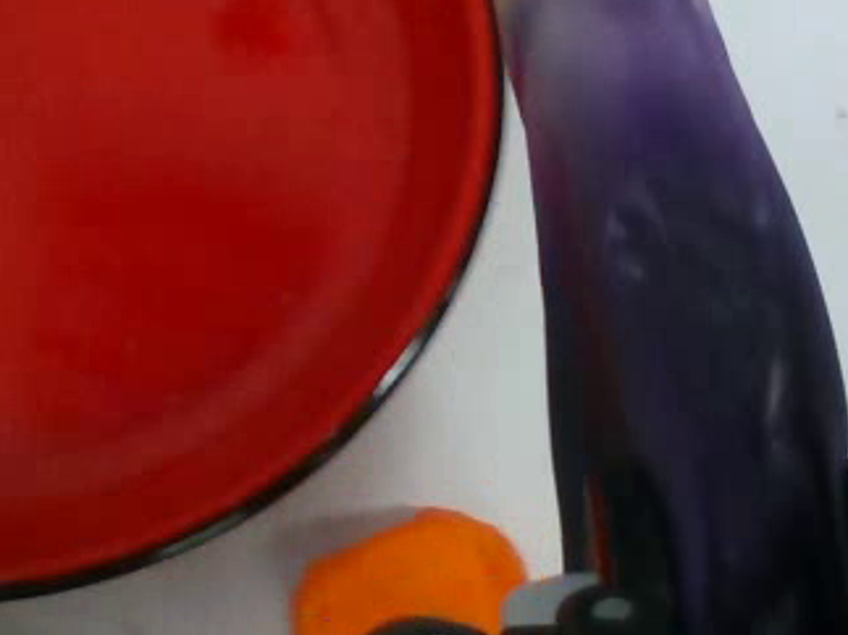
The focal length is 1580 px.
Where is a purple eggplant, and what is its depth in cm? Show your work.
Pixel: (699, 410)
Edges: (547, 303), (809, 262)
Apparent size = √((809 − 547)² + (303 − 262)²) = 265 px
Actual size ≈ 3.3 cm
Depth = focal length × actual size / apparent size = 1580 × 3.3 / 265 = 19.7 cm
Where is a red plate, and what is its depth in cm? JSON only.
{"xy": [135, 226], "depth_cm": 40.3}
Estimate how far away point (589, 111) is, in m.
0.196
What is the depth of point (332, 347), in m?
0.390
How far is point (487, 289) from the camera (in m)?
0.414
